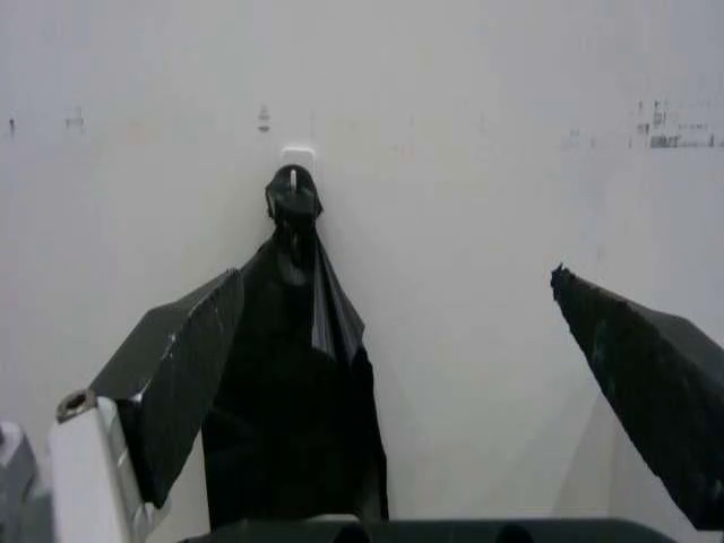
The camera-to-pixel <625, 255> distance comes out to 54.6 cm.
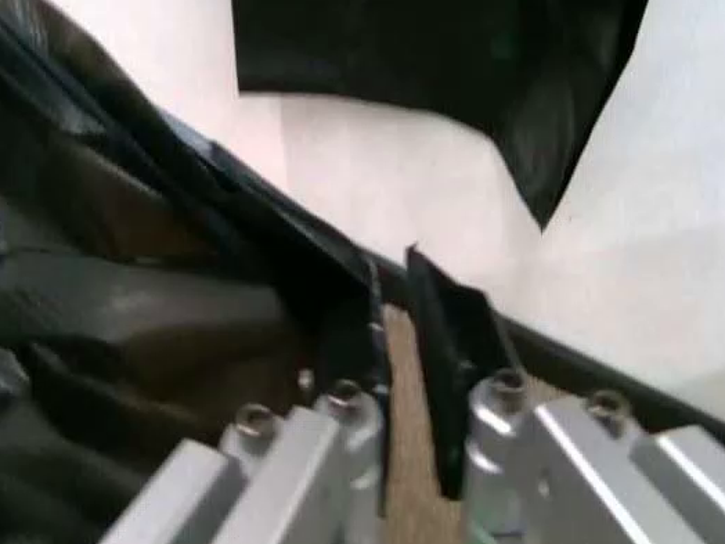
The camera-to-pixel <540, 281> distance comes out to 47.0 cm.
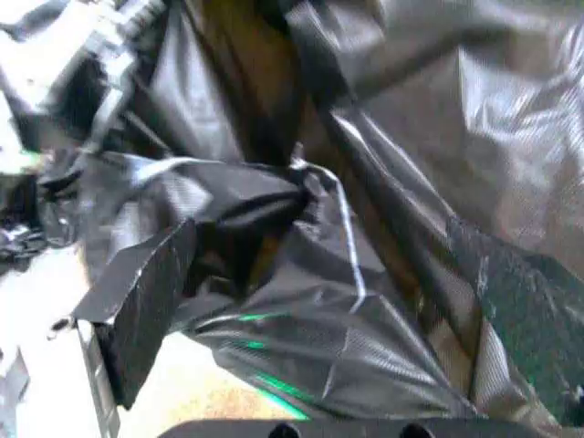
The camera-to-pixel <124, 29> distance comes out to 18.3 cm.
